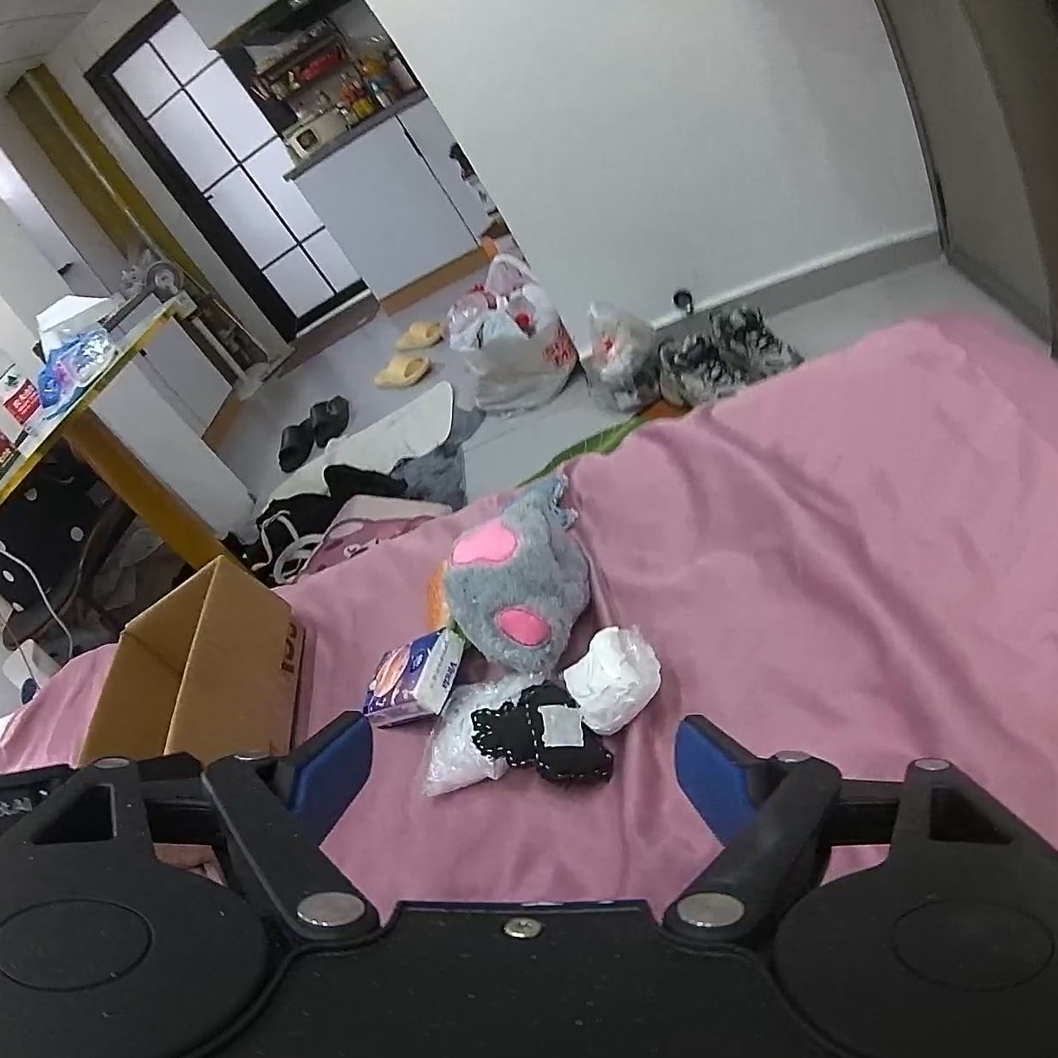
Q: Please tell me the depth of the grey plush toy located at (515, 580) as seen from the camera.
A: 32.7cm
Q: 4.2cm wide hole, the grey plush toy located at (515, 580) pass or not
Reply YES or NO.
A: NO
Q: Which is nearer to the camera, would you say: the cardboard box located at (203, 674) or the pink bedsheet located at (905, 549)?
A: the pink bedsheet
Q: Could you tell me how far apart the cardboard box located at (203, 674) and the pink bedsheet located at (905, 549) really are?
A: 40.8cm
